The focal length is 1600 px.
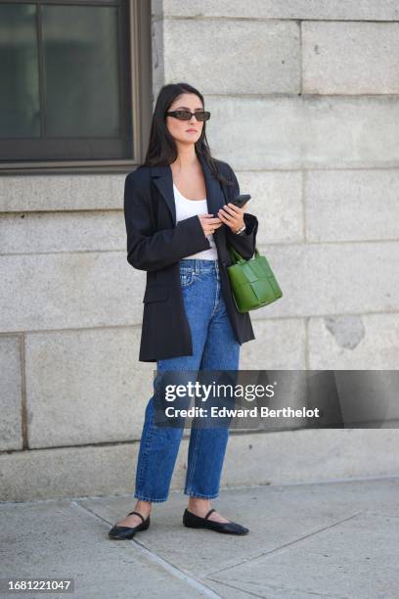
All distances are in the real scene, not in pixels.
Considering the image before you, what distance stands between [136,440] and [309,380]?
1.09m

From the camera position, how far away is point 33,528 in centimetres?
773

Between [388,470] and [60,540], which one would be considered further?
[388,470]

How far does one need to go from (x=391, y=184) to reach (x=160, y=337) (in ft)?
9.08

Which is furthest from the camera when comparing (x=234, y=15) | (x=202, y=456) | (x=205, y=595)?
(x=234, y=15)

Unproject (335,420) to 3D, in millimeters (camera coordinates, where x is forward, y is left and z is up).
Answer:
(9258, -788, -697)

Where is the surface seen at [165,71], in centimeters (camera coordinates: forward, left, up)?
(862, 18, 122)

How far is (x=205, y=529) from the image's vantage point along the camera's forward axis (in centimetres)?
754

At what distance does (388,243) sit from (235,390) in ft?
7.44

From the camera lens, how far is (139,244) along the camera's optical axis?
22.8 ft

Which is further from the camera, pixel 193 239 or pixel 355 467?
pixel 355 467

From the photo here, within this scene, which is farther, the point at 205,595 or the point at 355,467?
the point at 355,467

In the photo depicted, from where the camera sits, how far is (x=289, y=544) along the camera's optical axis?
7264 millimetres

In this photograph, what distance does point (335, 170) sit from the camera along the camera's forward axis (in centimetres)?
913

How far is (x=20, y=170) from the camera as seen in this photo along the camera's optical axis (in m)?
8.74

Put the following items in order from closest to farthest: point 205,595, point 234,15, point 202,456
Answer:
1. point 205,595
2. point 202,456
3. point 234,15

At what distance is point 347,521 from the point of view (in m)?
7.88

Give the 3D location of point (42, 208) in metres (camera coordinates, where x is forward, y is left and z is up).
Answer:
(8.45, 0.83, 0.48)

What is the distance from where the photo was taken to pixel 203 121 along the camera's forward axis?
714 centimetres

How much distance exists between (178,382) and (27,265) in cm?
174

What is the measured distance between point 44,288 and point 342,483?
80.7 inches

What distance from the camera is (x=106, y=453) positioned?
8.66 m

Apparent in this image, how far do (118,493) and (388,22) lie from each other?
3.07 m
